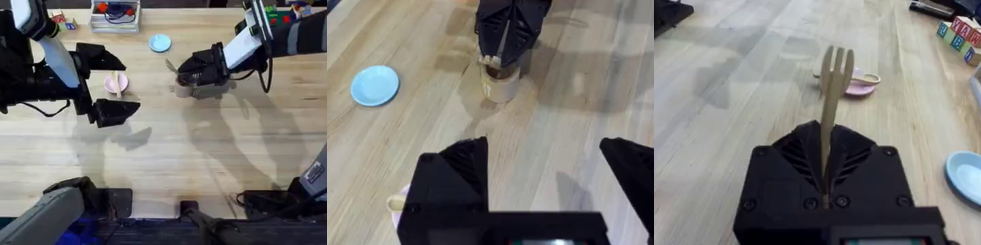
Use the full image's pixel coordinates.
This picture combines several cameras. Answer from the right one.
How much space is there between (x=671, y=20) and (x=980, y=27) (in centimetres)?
62.9

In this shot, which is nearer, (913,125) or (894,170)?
(894,170)

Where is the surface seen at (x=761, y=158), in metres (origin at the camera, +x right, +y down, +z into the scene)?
(-0.031, 0.020, 0.137)

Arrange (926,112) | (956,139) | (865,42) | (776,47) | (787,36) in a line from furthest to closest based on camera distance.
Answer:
(865,42), (787,36), (776,47), (926,112), (956,139)

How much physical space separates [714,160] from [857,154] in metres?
0.185

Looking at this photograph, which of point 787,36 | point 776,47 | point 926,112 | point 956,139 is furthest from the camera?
point 787,36

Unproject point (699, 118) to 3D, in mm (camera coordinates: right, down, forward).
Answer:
(-143, -5, 308)

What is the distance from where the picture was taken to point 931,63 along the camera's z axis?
0.511 m

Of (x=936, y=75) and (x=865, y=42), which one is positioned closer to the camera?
(x=936, y=75)

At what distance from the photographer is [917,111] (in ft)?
1.266

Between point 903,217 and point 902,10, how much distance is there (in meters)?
0.755

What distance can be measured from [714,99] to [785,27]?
26.0cm

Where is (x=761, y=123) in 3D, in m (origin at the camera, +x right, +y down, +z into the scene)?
(-0.071, 0.001, 0.318)

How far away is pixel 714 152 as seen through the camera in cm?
27.5

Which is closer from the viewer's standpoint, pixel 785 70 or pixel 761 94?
pixel 761 94

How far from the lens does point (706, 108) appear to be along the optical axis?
1.054ft

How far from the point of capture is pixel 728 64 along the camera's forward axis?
0.396m

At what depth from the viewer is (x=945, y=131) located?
36.3 cm

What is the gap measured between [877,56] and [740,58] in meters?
0.264

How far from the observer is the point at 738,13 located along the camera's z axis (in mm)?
534

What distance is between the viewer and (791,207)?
4.26 inches

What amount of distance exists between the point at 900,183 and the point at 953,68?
1.584 ft
